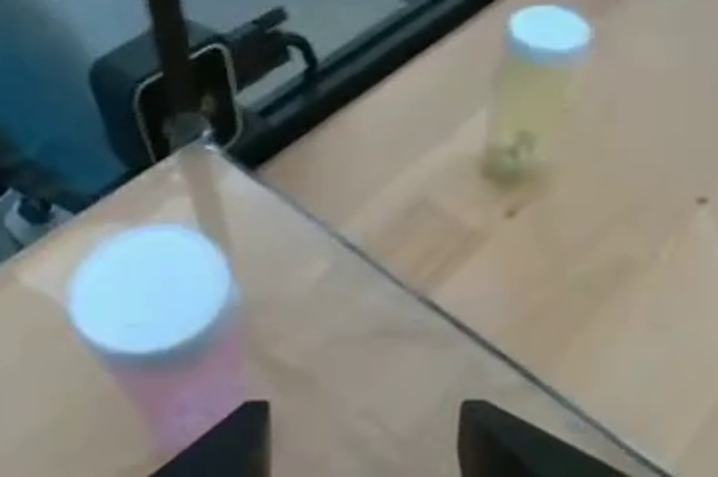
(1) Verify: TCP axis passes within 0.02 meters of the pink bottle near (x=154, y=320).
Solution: No.
